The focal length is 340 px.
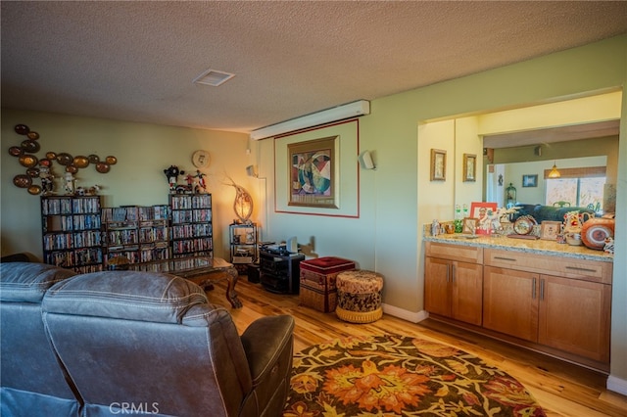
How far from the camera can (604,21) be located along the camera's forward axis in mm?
2021

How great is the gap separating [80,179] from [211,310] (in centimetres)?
430

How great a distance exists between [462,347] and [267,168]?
381cm

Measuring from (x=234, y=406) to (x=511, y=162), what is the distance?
3.71 m

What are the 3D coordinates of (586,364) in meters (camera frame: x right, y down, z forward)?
(2.05, 1.17, 2.54)

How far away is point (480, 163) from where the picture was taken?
13.2 ft

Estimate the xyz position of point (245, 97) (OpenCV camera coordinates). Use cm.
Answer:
(-72, -118, 359)

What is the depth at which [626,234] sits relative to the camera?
7.33 feet

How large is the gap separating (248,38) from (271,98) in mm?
1456

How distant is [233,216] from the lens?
5.81 m

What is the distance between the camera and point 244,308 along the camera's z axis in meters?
3.90

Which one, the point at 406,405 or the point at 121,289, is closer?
the point at 121,289

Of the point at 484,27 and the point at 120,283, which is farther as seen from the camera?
the point at 484,27

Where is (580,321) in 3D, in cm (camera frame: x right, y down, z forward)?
(197, 83, 250)

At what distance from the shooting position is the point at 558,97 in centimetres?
251

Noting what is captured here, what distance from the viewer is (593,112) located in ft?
9.82

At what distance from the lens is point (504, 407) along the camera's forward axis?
2090 mm

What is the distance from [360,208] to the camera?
4.01 metres

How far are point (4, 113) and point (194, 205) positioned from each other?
7.93 ft

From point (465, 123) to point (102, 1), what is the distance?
3556 millimetres

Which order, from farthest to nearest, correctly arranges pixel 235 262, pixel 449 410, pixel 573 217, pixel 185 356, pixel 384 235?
pixel 235 262 > pixel 384 235 > pixel 573 217 > pixel 449 410 > pixel 185 356

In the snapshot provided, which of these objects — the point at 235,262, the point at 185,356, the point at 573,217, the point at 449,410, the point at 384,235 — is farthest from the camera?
the point at 235,262

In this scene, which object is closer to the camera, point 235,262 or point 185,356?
point 185,356
